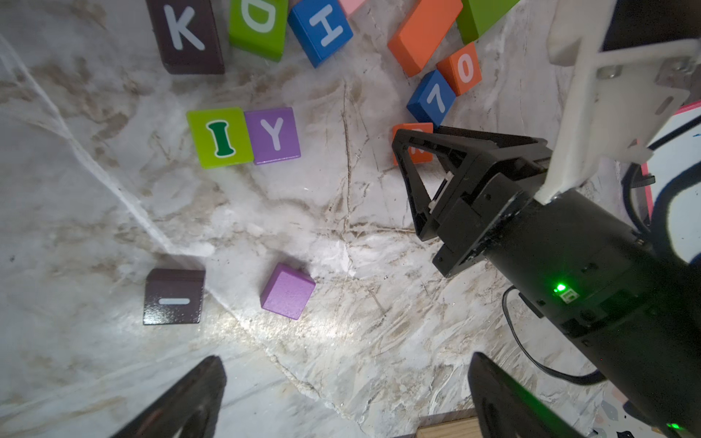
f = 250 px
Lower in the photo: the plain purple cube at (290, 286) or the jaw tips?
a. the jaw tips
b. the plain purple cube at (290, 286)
a
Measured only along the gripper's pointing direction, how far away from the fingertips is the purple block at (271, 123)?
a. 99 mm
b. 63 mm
a
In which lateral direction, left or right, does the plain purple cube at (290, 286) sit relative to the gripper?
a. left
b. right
a
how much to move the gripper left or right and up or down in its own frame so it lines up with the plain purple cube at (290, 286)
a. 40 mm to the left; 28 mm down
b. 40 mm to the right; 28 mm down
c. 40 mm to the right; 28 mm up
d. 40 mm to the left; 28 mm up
a
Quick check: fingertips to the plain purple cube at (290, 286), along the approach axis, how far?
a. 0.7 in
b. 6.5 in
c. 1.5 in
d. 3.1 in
d
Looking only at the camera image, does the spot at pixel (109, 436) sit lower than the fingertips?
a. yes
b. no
a
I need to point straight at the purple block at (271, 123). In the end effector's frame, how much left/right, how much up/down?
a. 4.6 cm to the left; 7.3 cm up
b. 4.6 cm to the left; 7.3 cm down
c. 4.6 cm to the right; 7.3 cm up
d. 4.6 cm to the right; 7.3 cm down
a
